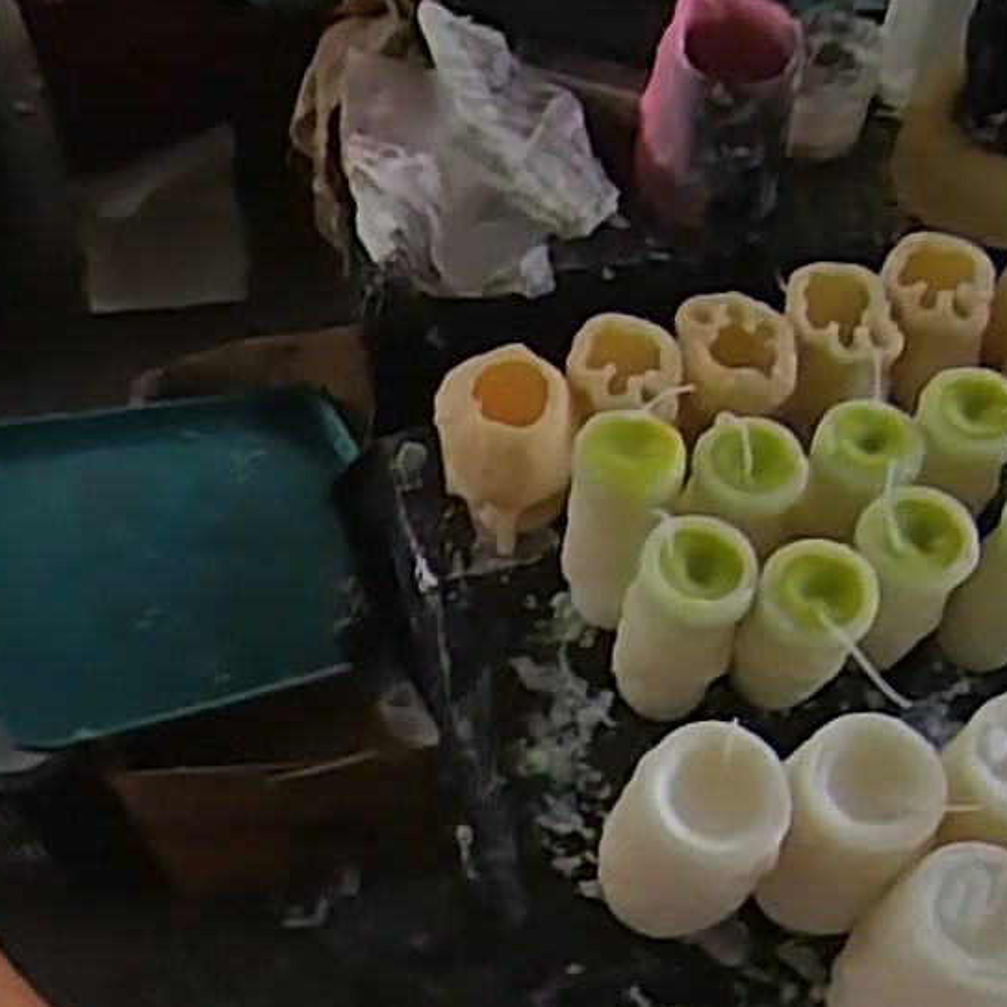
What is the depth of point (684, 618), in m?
0.61
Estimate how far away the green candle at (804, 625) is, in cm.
62.0
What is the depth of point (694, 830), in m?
0.54
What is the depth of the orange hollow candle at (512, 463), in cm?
70.8
